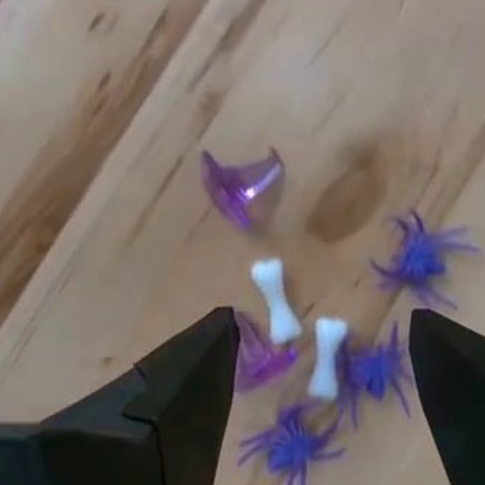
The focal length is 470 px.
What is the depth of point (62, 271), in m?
0.132
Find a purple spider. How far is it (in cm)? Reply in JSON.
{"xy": [417, 262], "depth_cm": 14.8}
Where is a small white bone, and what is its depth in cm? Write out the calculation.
Position in the image: (265, 268)
Edge pixels: (264, 261), (287, 341)
Size in pixels = √((287 - 264)² + (341 - 261)²) = 83 px
Actual size ≈ 2.6 cm
Depth = focal length × actual size / size in pixels = 470 × 2.6 / 83 = 14.7 cm
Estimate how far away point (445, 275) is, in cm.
15.0
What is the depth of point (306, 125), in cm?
13.8
